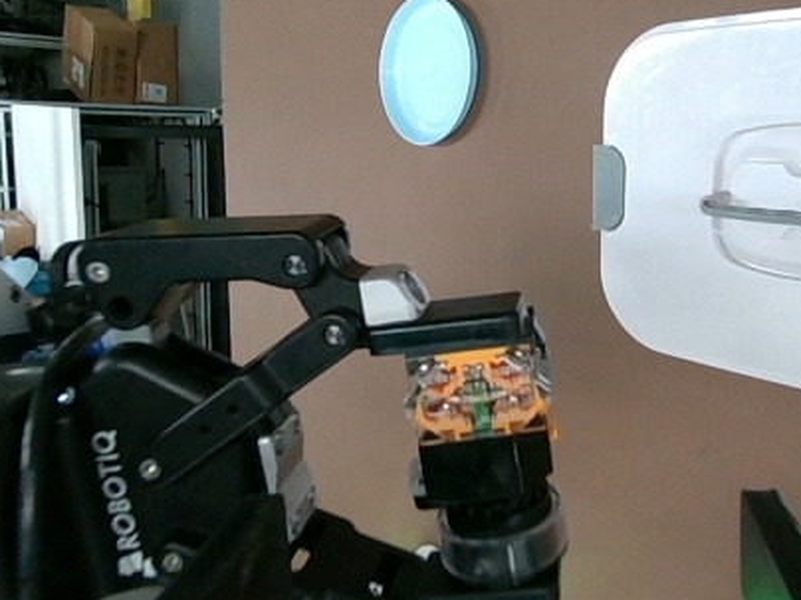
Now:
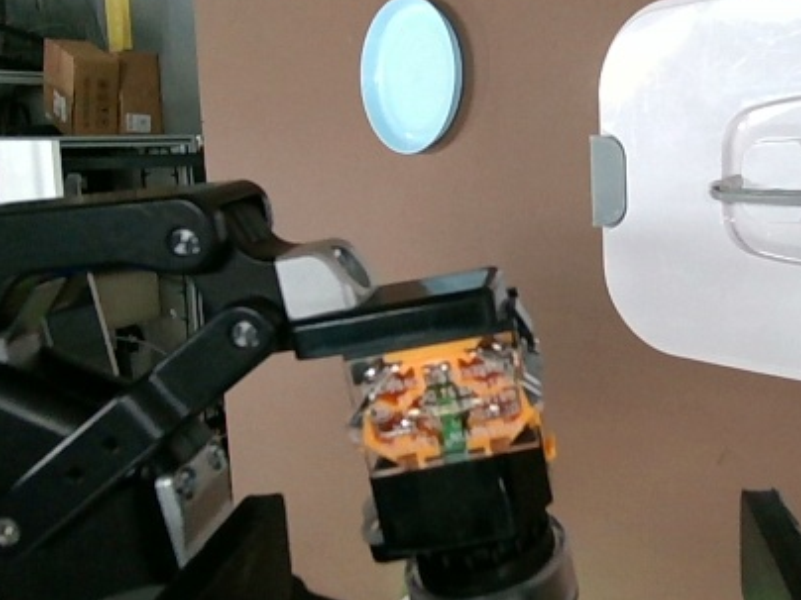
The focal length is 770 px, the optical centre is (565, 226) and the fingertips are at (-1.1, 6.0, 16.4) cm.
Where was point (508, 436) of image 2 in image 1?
[523, 421]
